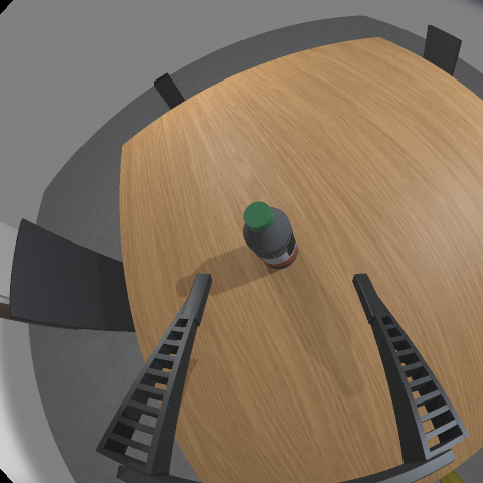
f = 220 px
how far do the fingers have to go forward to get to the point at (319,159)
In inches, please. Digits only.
12
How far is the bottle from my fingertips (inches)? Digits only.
4
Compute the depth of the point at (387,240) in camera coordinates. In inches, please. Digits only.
12
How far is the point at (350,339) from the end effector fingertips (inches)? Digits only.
8
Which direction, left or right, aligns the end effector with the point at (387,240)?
right
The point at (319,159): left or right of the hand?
right
